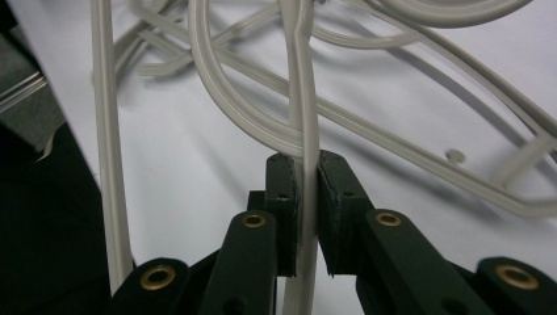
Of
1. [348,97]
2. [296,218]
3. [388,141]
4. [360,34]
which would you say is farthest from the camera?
[360,34]

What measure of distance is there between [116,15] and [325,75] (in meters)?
0.215

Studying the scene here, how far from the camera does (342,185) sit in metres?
0.080

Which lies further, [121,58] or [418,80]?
[121,58]

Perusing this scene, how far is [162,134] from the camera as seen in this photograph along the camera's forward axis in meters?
0.214

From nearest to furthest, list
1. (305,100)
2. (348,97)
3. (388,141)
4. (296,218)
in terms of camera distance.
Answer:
(296,218), (305,100), (388,141), (348,97)

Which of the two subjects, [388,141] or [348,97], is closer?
[388,141]

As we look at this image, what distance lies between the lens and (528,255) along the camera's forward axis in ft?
0.510

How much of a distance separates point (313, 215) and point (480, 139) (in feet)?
0.506

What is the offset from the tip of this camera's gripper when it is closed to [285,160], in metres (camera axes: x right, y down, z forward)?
(-0.006, -0.005, -0.012)

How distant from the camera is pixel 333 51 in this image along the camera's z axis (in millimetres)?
226

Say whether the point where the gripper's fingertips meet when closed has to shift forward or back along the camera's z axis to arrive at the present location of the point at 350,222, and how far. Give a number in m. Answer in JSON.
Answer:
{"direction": "back", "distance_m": 0.038}

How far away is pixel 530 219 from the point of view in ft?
0.532

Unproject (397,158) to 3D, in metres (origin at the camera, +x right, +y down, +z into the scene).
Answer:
(0.078, 0.001, 0.186)

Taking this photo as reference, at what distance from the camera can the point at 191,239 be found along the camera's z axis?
0.180 m

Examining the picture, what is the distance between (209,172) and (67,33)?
215 millimetres

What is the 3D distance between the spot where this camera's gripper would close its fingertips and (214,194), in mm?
95

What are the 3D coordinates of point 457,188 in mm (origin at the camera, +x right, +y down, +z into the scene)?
(110, 19, 174)

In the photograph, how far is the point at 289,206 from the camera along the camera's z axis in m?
0.076

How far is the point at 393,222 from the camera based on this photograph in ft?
0.227

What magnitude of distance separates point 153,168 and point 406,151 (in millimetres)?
173

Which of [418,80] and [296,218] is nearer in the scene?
[296,218]

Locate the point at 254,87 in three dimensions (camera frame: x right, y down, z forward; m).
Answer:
(-0.019, -0.054, 0.222)

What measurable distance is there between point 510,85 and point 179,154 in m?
0.224

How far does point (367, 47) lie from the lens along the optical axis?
222 mm

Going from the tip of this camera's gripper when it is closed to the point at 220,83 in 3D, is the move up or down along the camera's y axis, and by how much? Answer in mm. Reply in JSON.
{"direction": "up", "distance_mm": 32}

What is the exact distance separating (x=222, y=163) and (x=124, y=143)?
0.265 ft
